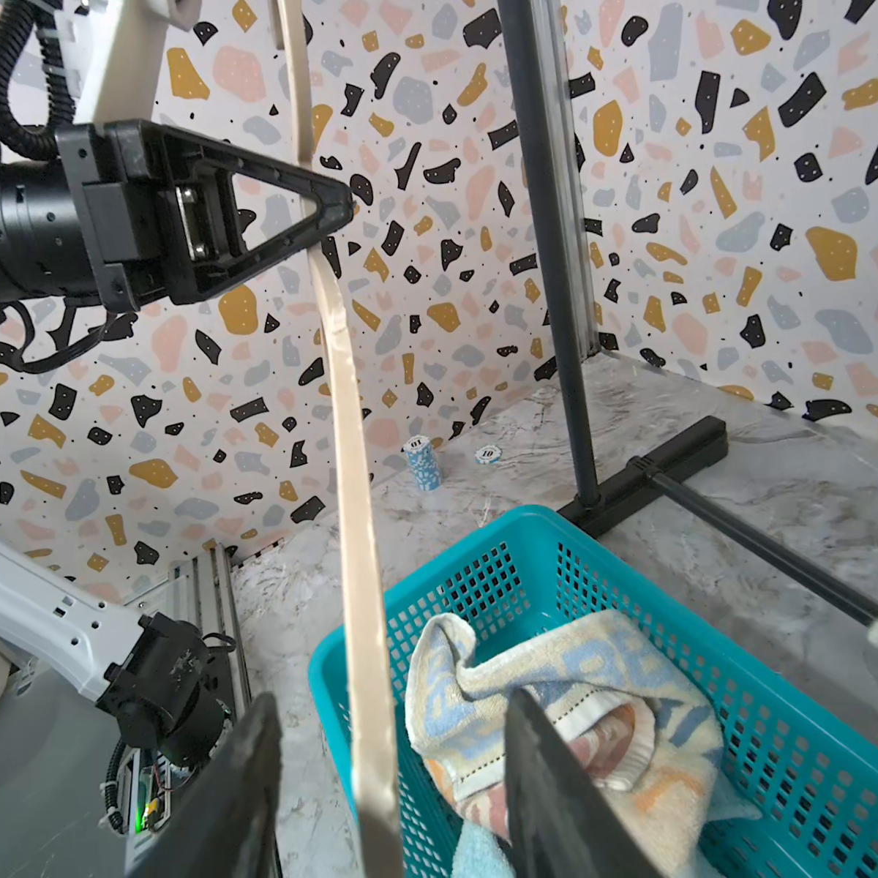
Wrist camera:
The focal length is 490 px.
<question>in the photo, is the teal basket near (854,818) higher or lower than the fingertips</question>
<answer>Lower.</answer>
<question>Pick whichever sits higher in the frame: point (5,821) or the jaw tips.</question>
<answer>The jaw tips.</answer>
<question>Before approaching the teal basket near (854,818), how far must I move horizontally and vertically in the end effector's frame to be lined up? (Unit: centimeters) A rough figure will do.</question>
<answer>25 centimeters to the right / 21 centimeters down.</answer>
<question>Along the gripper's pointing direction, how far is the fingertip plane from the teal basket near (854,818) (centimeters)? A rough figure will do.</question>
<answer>About 10 centimeters.</answer>
